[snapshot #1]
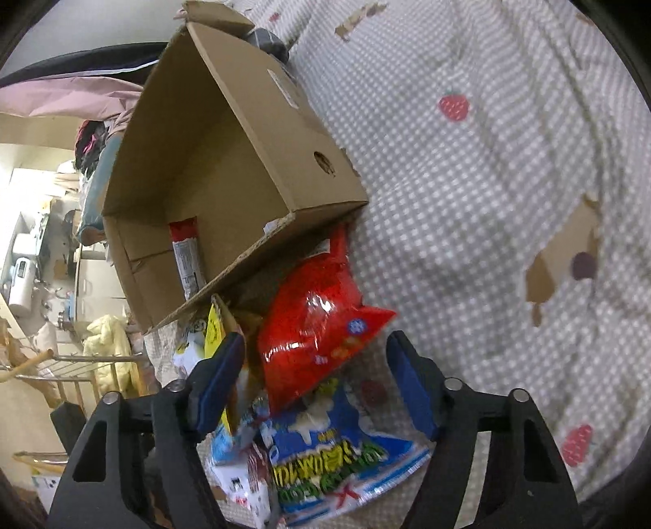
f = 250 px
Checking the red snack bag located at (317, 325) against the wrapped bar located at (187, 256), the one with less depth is the red snack bag.
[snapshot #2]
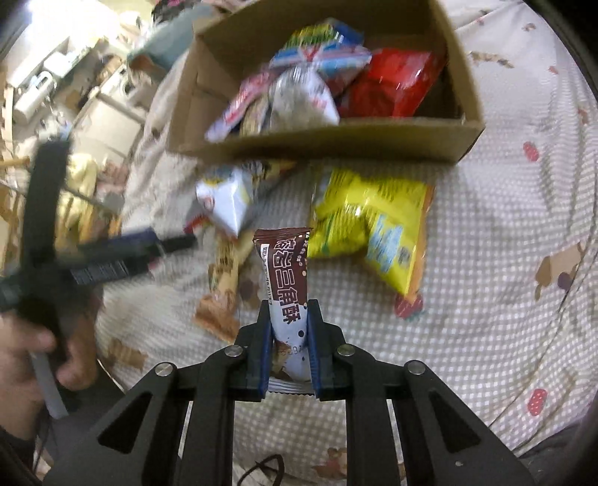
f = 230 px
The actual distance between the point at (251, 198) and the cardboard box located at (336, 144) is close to 0.085 metres.
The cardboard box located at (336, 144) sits 0.177 metres from the camera.
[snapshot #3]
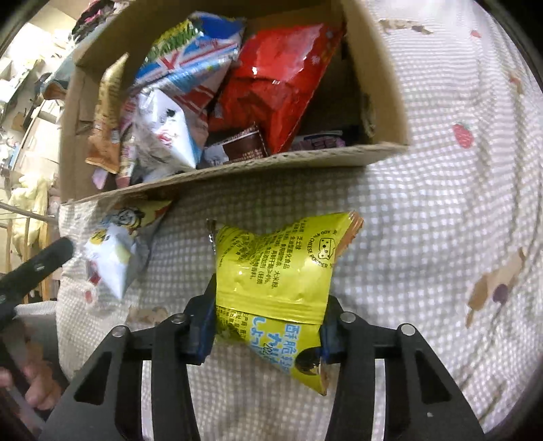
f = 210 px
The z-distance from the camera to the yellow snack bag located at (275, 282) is 0.086 metres.
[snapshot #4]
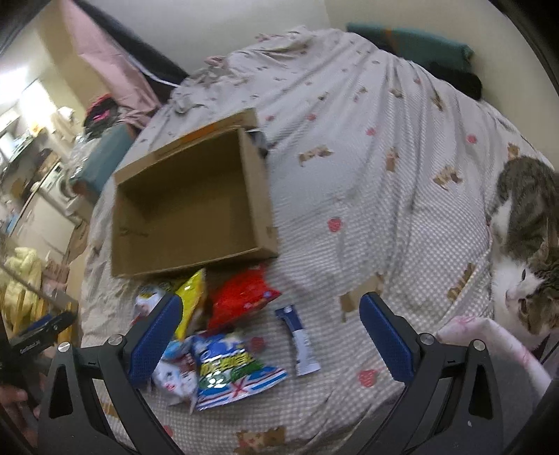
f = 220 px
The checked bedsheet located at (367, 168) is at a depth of 0.337 metres.
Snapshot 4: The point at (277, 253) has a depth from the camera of 0.313 metres.
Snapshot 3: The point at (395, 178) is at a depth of 0.115 metres.
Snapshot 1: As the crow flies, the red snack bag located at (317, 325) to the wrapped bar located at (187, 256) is 0.220 metres.
